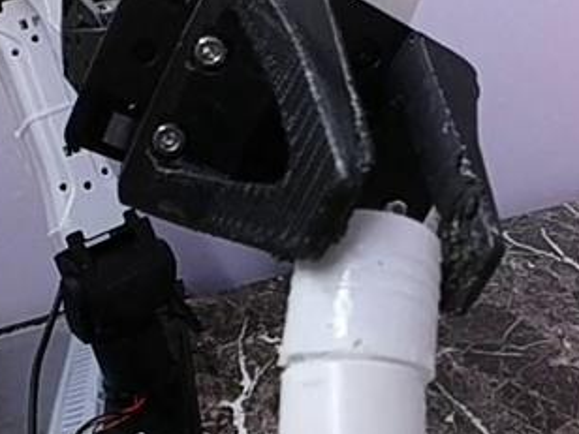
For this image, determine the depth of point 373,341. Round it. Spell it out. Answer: Eight centimetres
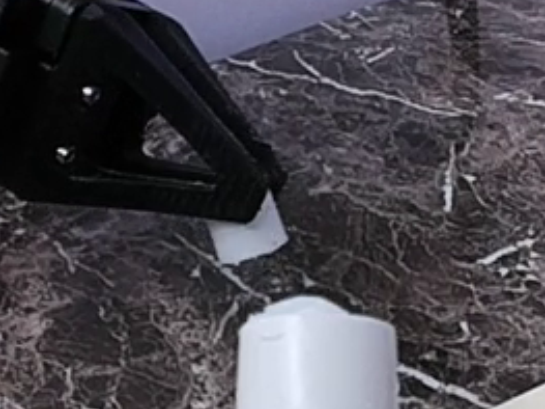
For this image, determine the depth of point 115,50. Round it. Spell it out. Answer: Twenty-one centimetres
